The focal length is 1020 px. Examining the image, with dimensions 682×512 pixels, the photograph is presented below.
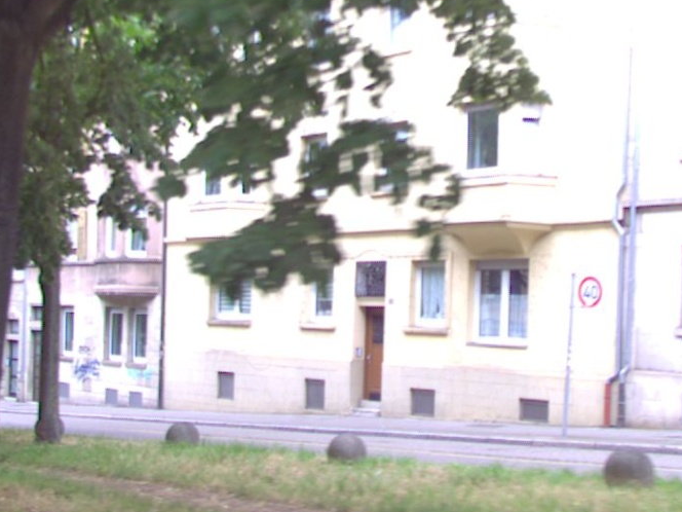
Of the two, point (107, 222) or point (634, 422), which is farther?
point (634, 422)

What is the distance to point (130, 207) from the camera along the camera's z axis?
32.5 feet

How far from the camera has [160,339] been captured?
3194cm

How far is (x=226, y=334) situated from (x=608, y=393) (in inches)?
508

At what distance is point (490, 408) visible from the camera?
72.8 ft

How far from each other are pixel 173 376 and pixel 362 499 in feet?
75.2

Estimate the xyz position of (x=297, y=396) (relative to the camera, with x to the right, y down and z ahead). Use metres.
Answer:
(-1.11, 3.60, 26.96)

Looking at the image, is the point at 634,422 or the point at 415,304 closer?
the point at 634,422

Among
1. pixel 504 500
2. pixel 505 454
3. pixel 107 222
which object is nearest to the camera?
pixel 504 500

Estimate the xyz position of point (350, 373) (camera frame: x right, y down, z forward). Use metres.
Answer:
(0.27, 2.87, 25.59)

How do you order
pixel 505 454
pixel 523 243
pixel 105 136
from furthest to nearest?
pixel 523 243 → pixel 505 454 → pixel 105 136

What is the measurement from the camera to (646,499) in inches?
325

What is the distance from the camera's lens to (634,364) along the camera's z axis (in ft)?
64.6

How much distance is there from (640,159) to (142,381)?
18.3 meters

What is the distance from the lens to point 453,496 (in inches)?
358

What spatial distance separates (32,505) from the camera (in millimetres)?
9463

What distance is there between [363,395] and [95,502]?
1647cm

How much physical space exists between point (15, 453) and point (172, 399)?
15.4m

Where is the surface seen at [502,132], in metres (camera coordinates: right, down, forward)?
(3.42, -2.51, 21.53)

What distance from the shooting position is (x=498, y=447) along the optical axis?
18923mm

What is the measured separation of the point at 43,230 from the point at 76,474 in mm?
4583

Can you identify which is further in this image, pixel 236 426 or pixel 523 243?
pixel 236 426

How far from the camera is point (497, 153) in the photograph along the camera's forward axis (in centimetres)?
2141
